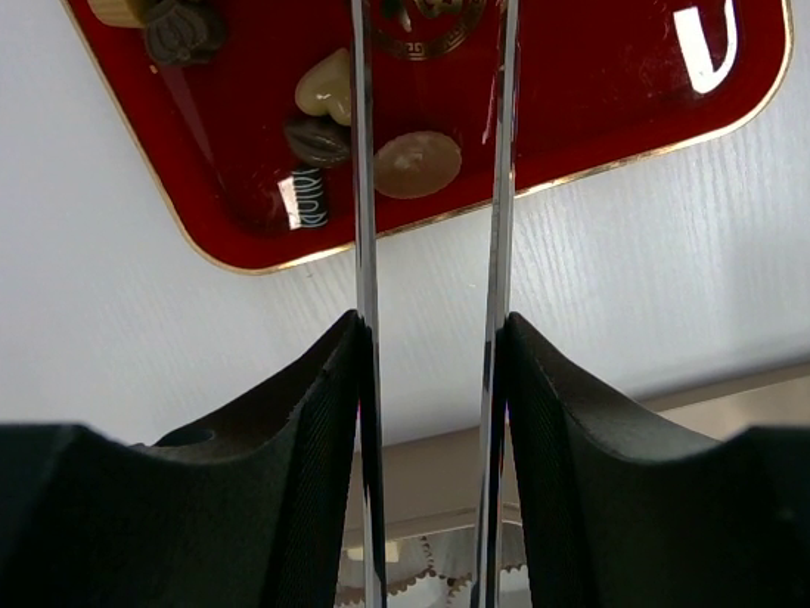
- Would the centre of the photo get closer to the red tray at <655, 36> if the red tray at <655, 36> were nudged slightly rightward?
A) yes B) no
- B
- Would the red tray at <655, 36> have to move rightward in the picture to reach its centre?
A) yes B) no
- B
